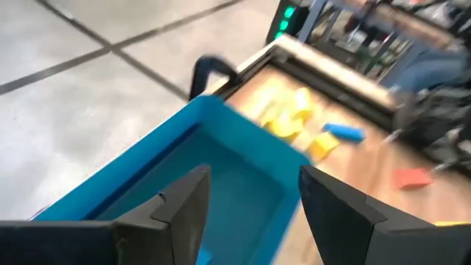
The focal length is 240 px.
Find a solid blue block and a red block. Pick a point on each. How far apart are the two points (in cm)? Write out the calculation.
Solid blue block: at (346, 132), depth ≈ 45.4 cm
Red block: at (411, 177), depth ≈ 41.7 cm
Difference across the image ≈ 12.7 cm
Depth difference = 45.4 - 41.7 = 3.7 cm
Straight-line distance = √(difference across the image² + depth difference²) = √(12.7² + 3.7²) = 13.2 cm
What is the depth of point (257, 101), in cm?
46.4
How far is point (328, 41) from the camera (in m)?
2.350
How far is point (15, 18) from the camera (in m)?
1.712
